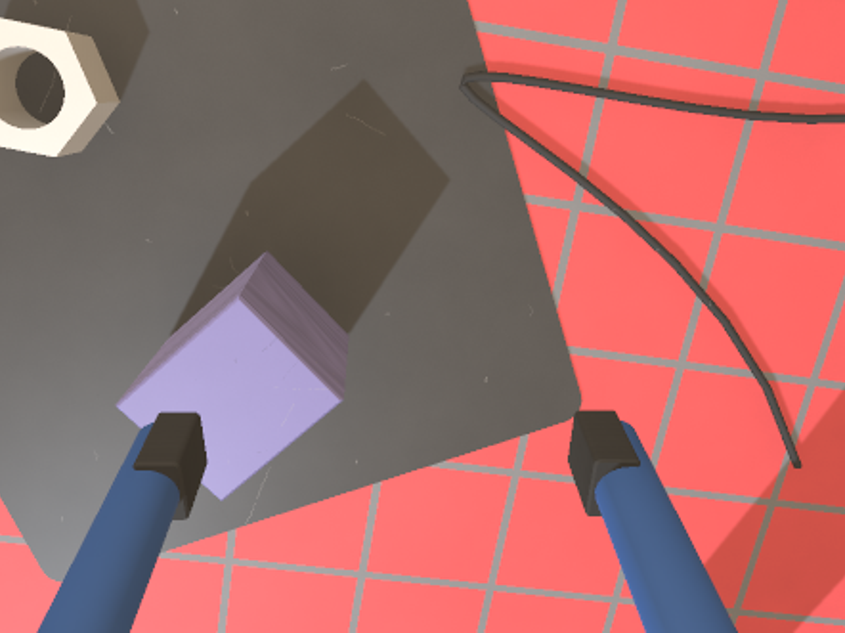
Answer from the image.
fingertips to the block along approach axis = 53 mm.
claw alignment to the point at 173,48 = 72 mm left and 61 mm up.
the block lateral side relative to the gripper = Left.
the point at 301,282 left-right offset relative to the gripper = 32 mm left.
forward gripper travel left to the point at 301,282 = 110 mm.
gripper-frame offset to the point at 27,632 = 153 mm left, 168 mm down and 79 mm forward.
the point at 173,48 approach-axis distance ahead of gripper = 125 mm.
